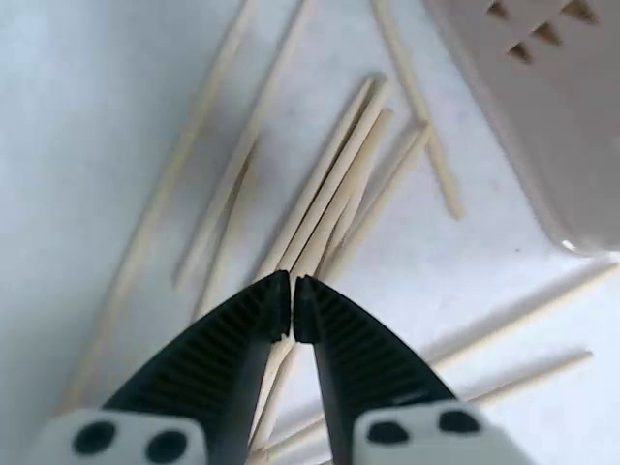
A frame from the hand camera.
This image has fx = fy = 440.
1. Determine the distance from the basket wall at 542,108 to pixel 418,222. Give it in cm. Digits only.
6.1
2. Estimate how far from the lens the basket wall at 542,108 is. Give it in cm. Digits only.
14.7
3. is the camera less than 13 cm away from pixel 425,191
No
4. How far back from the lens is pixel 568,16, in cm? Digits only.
11.7
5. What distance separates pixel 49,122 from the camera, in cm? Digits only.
17.6
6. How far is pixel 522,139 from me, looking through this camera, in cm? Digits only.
16.8
